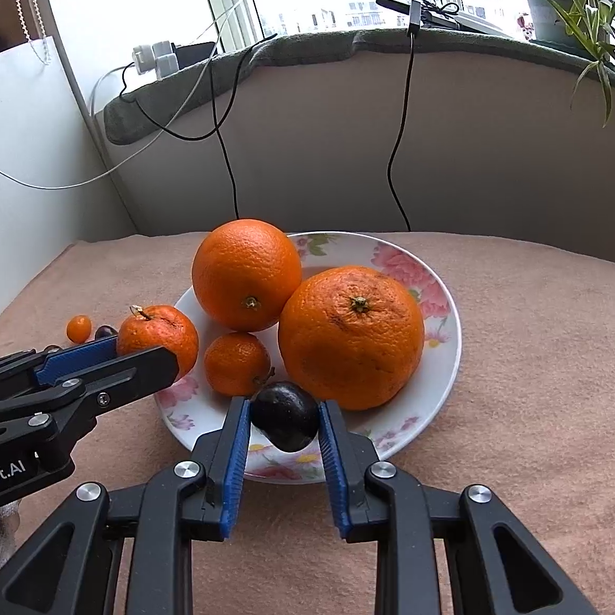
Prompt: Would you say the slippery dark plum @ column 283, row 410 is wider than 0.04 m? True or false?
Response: False

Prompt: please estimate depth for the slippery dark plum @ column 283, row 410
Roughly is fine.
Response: 0.11 m

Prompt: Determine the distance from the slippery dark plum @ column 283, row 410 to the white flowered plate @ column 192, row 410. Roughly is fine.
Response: 0.07 m

